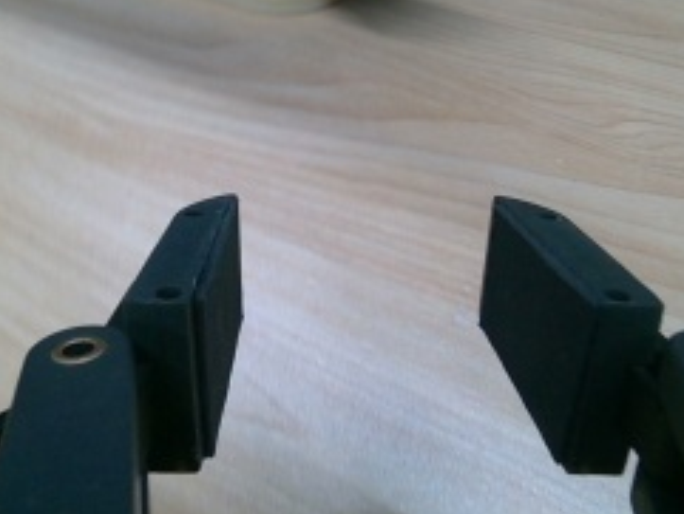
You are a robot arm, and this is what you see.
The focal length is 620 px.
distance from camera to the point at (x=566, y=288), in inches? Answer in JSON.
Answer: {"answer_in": 3.1}
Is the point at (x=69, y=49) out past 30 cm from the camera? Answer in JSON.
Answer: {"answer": false}
